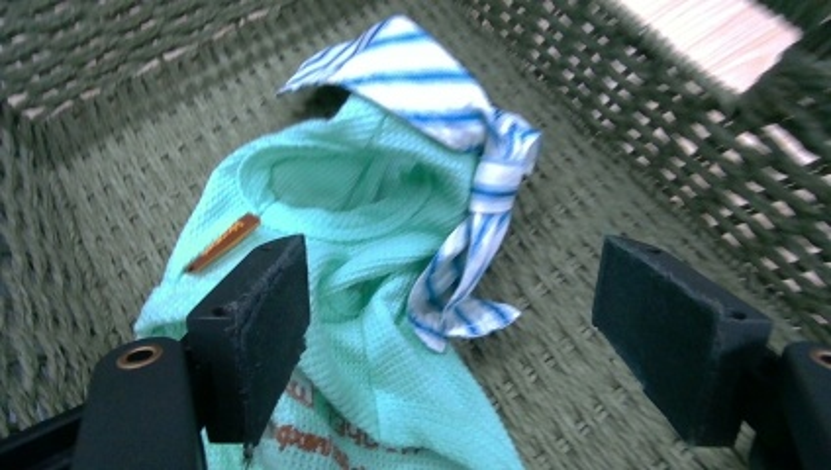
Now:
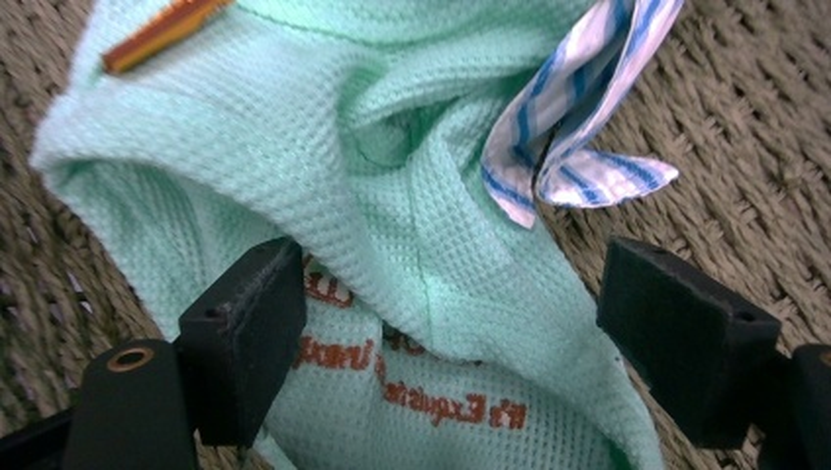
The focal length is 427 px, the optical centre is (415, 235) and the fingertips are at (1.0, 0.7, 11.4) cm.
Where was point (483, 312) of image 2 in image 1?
[413, 411]
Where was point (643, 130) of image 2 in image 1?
[499, 297]
